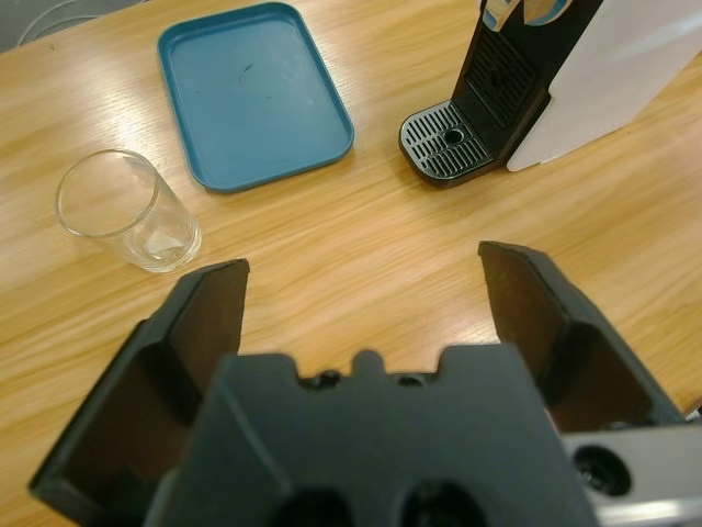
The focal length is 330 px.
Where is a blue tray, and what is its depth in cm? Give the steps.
Pixel: (261, 115)
Edge pixels: (175, 116), (327, 73)
Span in the image = √((327 - 175)² + (116 - 73)²) = 158 px
Physical span ≈ 17.2 cm
Depth = focal length · physical span / span in the image = 330 · 17.2 / 158 = 35.9 cm
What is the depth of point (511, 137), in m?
0.295
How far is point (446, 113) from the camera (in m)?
0.337
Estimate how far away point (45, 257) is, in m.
0.296
